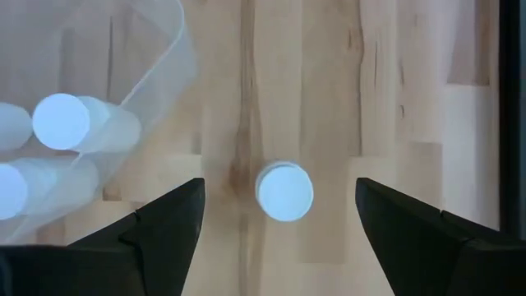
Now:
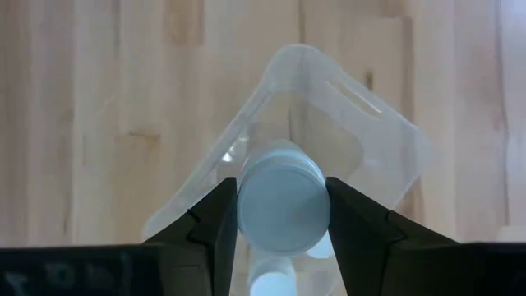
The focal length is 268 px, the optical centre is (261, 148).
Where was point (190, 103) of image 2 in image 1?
out of view
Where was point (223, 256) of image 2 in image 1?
on the gripper
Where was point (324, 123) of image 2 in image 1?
[148, 33]
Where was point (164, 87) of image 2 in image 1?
out of view
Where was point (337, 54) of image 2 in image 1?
out of view
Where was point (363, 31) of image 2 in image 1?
out of view
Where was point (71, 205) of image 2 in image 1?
out of view
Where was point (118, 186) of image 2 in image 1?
out of view
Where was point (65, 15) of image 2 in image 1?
out of view
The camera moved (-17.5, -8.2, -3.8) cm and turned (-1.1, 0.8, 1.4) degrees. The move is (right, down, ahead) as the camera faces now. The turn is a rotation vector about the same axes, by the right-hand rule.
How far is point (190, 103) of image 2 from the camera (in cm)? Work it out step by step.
Match in image 1: out of view, so can't triangulate
Estimated depth ≈ 27.3 cm
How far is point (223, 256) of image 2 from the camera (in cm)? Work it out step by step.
Match in image 1: it moves with the camera, so can't triangulate
Estimated depth ≈ 7.8 cm
